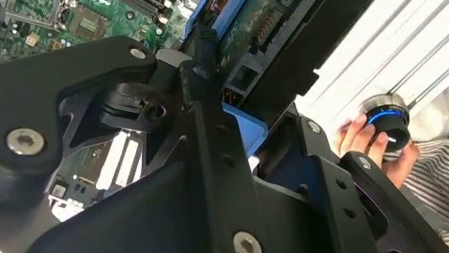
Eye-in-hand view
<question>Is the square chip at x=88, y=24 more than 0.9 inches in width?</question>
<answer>Yes.</answer>
